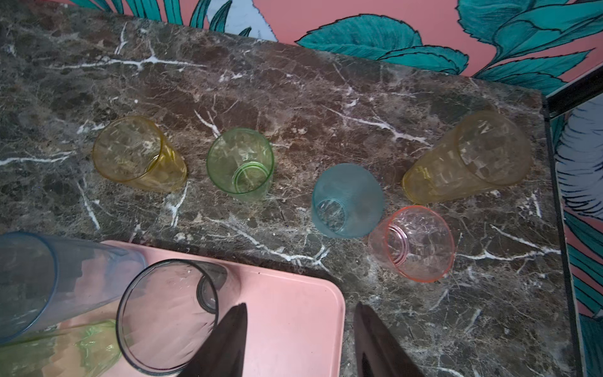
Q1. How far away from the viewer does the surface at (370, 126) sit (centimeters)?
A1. 39.4cm

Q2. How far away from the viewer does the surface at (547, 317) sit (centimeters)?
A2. 32.5cm

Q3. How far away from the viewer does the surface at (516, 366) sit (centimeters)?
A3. 30.5cm

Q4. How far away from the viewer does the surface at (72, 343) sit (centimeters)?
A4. 25.9cm

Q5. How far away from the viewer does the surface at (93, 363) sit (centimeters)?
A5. 26.6cm

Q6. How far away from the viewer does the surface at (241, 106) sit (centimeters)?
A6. 39.0cm

